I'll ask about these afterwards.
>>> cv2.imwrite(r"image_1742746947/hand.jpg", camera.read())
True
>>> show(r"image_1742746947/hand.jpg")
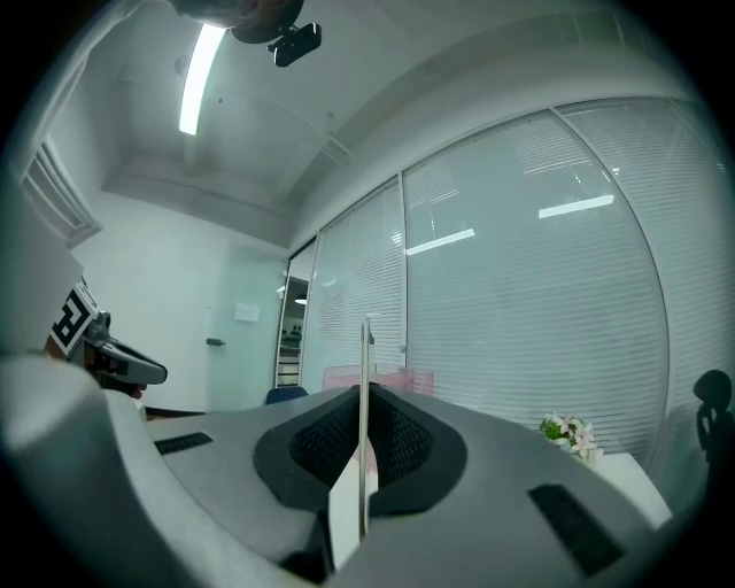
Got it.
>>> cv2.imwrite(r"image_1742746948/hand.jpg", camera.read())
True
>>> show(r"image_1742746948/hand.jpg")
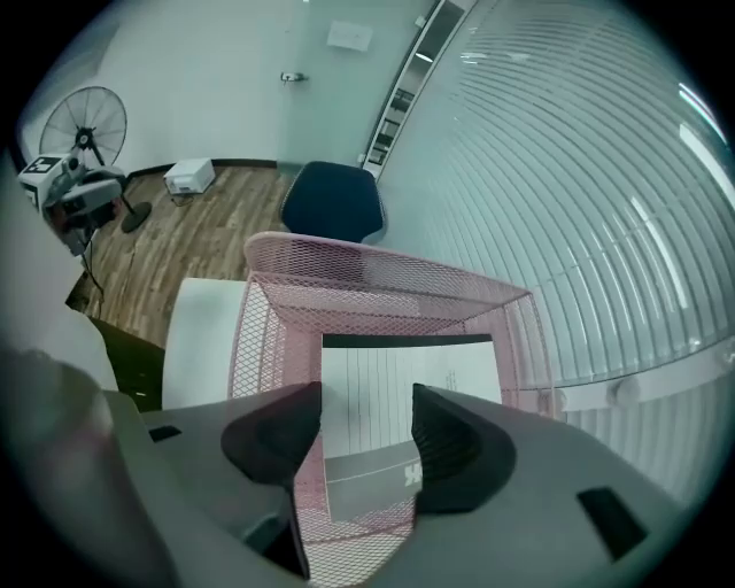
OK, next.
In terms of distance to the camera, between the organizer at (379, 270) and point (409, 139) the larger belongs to point (409, 139).
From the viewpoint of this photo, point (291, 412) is 7 centimetres away.
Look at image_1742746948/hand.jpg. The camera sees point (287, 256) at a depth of 11 centimetres.
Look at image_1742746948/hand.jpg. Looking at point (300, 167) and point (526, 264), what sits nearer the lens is point (526, 264).
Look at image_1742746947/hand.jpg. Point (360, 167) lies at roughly 168 centimetres from the camera.
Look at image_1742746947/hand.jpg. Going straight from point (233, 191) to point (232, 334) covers 222 centimetres.
